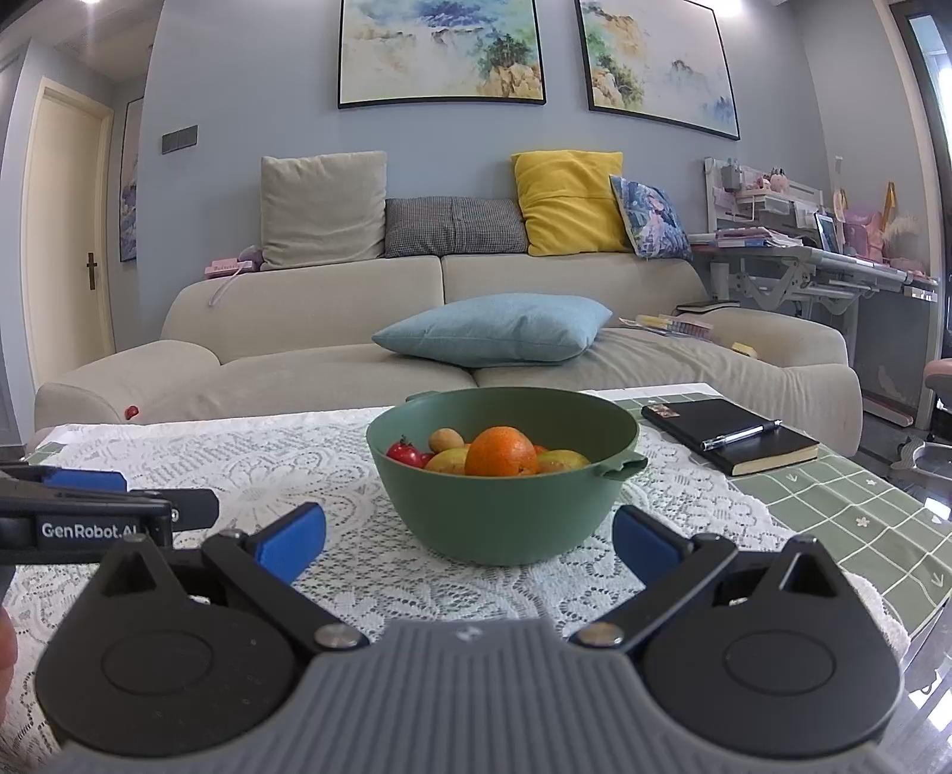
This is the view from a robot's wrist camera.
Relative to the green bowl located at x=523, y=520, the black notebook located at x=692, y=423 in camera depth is farther.
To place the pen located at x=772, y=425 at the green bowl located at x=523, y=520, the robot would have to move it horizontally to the left in the image.
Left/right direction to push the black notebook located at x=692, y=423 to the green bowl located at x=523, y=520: left.
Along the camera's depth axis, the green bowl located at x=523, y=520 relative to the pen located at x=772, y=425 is closer.
